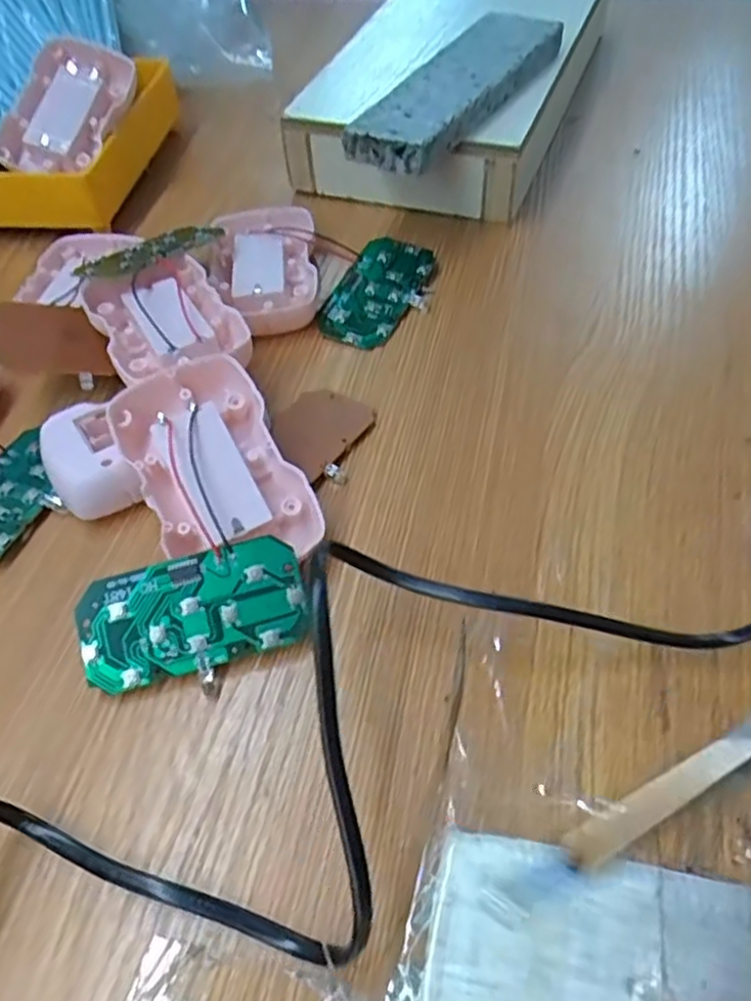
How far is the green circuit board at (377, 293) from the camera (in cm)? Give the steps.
Edges: (416, 245), (345, 344)
Physical size: about 6.0 cm
Apparent size = sqrt((416 - 345)^2 + (344 - 245)^2) = 122 px
Focal length: about 720 px
Depth = focal length * physical size / apparent size = 720 * 6.0 / 122 = 35.4 cm
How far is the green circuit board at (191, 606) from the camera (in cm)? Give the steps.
Edges: (79, 647), (305, 590)
Physical size: about 7.7 cm
Apparent size = sqrt((305 - 79)^2 + (647 - 590)^2) = 233 px
Depth = focal length * physical size / apparent size = 720 * 7.7 / 233 = 23.8 cm
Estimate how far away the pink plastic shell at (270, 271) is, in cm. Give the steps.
Edges: (264, 207), (264, 337)
Physical size: about 6.6 cm
Apparent size = 337 - 207 = 130 px
Depth = focal length * physical size / apparent size = 720 * 6.6 / 130 = 36.6 cm
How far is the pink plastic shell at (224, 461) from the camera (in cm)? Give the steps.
Edges: (210, 355), (301, 560)
Physical size: about 8.3 cm
Apparent size = sqrt((301 - 210)^2 + (560 - 355)^2) = 224 px
Depth = focal length * physical size / apparent size = 720 * 8.3 / 224 = 26.7 cm
